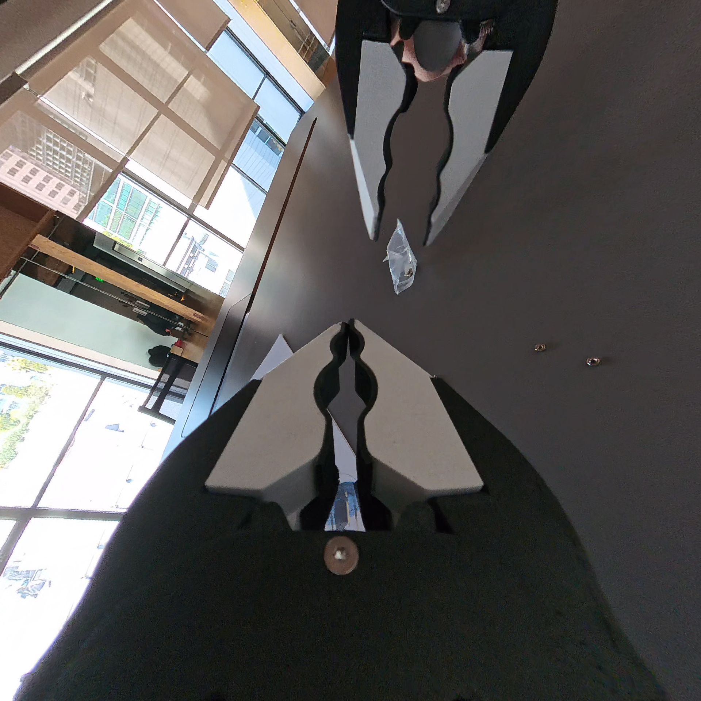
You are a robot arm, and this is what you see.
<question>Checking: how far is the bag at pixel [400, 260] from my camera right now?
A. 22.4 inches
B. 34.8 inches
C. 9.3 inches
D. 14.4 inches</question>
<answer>C</answer>
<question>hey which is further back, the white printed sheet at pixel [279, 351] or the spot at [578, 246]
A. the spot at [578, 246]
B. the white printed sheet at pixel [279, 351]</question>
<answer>B</answer>
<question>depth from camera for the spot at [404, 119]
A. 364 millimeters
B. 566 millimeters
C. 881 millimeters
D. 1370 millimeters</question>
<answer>A</answer>
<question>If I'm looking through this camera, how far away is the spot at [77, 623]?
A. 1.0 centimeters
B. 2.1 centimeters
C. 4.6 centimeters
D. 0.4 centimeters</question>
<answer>C</answer>
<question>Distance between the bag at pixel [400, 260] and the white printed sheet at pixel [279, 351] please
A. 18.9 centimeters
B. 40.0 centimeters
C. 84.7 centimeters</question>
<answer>A</answer>
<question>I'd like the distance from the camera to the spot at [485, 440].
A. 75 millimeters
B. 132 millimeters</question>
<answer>A</answer>
